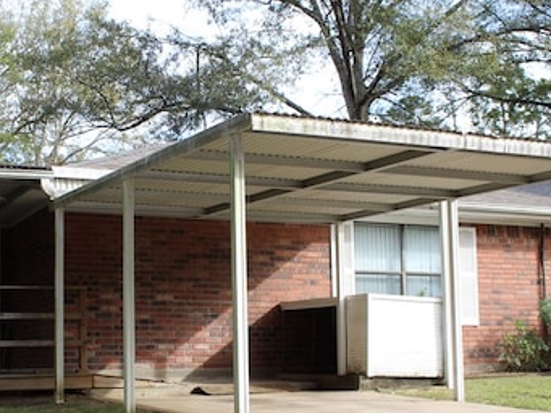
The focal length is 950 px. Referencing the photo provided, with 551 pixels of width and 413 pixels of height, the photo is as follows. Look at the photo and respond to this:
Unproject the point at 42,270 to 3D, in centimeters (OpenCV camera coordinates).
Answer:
(-321, 88, 1286)

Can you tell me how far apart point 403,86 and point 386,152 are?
66.5 feet

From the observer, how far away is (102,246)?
42.0 feet

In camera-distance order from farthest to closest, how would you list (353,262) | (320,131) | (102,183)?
(353,262) > (102,183) > (320,131)

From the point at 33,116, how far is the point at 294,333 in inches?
855

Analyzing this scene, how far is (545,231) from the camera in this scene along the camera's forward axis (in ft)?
54.4

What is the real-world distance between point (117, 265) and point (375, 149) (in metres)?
5.60

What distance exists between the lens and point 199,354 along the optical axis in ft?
43.7

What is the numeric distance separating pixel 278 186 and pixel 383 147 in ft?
7.17

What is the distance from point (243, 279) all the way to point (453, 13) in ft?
67.4

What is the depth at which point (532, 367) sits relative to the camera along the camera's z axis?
15905 millimetres

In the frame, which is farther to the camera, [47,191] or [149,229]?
[149,229]

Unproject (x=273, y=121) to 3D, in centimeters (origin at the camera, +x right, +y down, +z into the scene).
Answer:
(-1, -63, 712)

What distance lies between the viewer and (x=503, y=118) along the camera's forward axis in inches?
1330

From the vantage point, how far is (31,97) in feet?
108

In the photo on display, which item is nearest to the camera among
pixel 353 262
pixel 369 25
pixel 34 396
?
pixel 34 396

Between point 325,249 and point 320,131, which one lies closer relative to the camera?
point 320,131

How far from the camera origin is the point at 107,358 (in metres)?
12.6

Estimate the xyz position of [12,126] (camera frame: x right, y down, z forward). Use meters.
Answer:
(-9.84, -3.00, 34.98)

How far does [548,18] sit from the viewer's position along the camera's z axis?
96.8 feet

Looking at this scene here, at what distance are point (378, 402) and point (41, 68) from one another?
68.2 ft

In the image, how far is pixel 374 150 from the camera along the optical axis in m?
8.41

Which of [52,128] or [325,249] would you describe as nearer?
[325,249]
